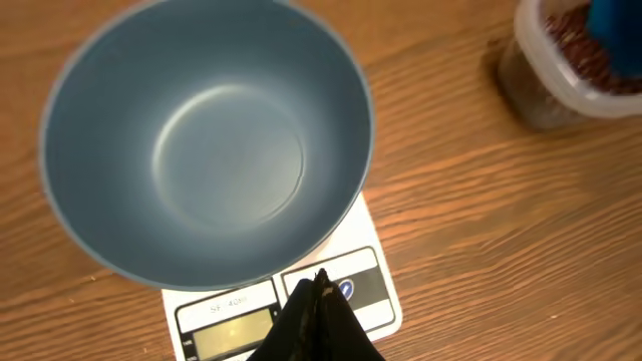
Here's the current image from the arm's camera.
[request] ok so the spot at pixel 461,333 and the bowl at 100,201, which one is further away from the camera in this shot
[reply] spot at pixel 461,333
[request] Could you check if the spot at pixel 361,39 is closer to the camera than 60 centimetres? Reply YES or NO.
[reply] YES
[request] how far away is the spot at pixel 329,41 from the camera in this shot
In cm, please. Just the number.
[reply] 18.3
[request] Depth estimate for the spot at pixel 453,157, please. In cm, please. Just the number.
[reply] 27.9
